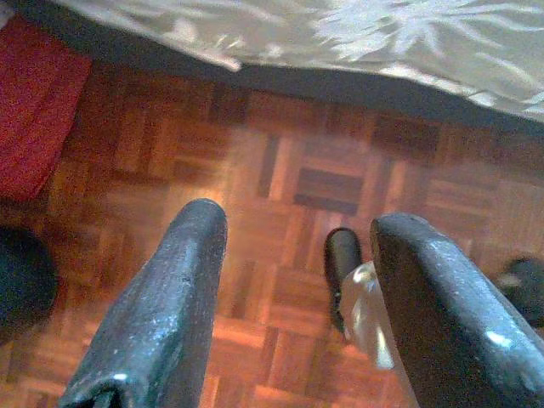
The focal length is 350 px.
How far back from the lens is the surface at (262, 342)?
Roughly 691 millimeters.
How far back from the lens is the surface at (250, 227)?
Roughly 686 millimeters.
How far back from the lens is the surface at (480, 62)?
Roughly 350 millimeters.
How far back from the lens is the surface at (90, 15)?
Roughly 421 millimeters.
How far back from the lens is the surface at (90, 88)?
Roughly 681 millimeters.
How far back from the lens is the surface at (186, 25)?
Roughly 390 millimeters.
